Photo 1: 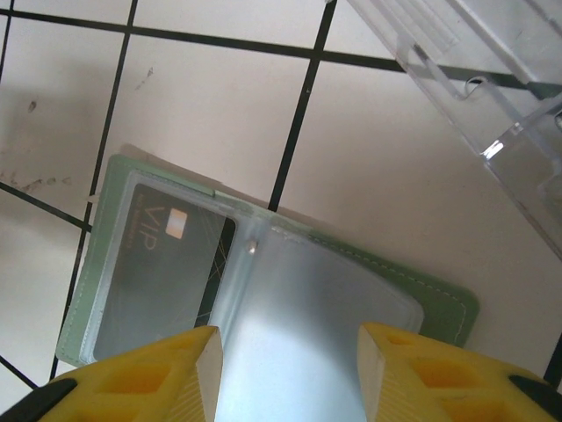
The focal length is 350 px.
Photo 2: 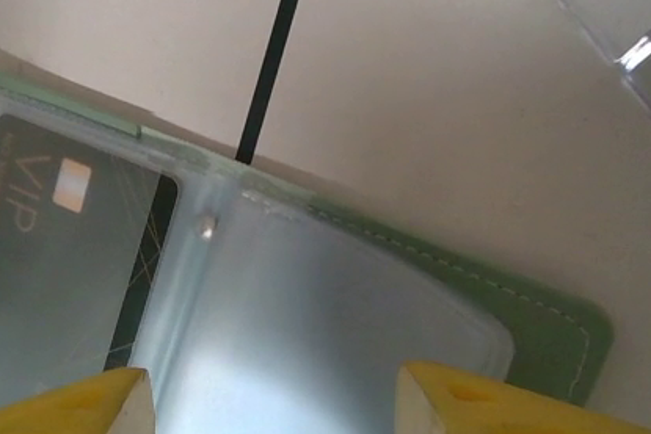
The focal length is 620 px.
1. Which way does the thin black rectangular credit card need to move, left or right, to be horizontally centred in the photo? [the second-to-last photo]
Right.
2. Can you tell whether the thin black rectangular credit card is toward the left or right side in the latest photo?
Left.
